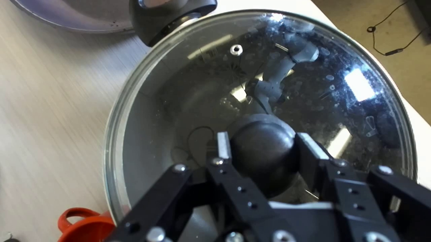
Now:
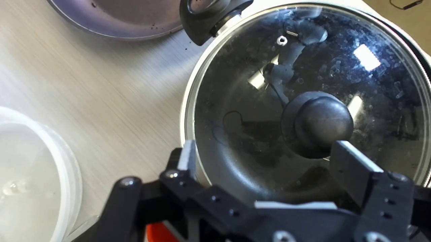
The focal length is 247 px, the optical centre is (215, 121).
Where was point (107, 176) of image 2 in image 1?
[30, 186]
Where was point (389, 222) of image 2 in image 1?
on the gripper
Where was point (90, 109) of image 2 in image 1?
[26, 104]
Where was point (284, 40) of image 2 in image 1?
[240, 51]
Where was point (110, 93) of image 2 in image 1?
[52, 89]
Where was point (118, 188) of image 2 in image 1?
on the gripper
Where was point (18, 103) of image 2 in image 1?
out of view
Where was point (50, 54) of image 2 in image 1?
out of view
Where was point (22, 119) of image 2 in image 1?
out of view
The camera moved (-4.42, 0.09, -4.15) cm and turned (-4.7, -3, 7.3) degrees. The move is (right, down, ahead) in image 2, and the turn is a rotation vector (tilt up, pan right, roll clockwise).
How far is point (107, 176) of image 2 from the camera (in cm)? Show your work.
Same point in image 1: (30, 186)
Lens distortion: small
Corrected for the turn = (30, 186) rotated by (4.7, 3, -7.3) degrees = (61, 184)
Shift in x = 61 - 107 = -46 px
Pixels from centre = 61 - 215 = -154 px
Depth = (focal length * move right - pixels from centre * move ahead) / shift = (247 * (-4.42) - (-154) * (-4.15)) / (-46) = (-1091.74 - 639.1) / (-46) = -1730.84 / (-46) = 37.6 cm
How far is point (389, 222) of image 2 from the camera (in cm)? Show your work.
Same point in image 1: it moves with the camera, so can't triangulate
Depth ≈ 8.1 cm
